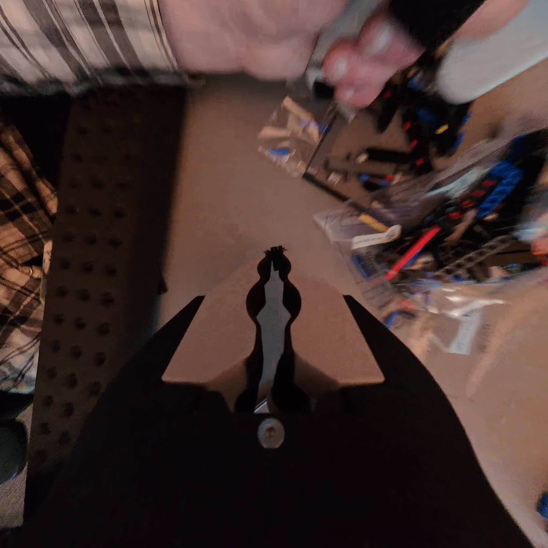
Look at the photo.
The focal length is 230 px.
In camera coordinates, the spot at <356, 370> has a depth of 6.7 cm.
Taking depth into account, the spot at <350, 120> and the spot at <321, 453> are 22.9 cm apart.
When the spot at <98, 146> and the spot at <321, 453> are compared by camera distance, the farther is the spot at <98, 146>.
